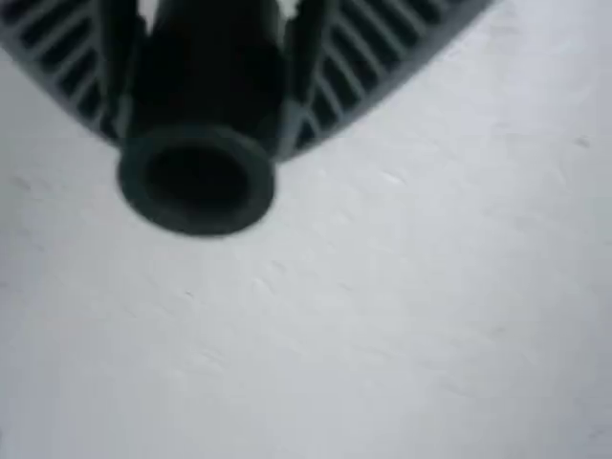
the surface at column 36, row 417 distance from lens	26.4 centimeters.
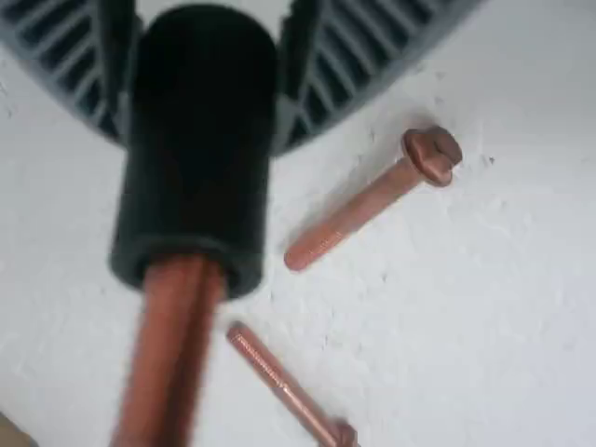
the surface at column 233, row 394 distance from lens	22.8 centimeters.
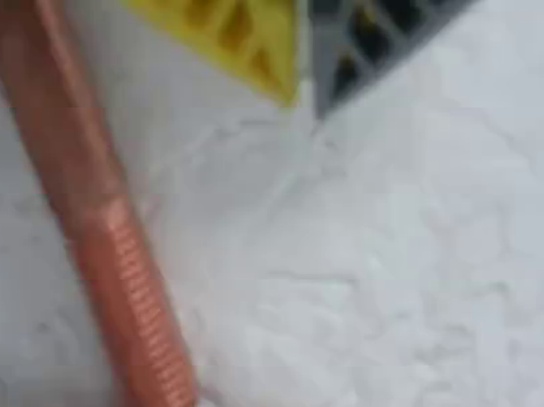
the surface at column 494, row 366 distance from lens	13.1 centimeters.
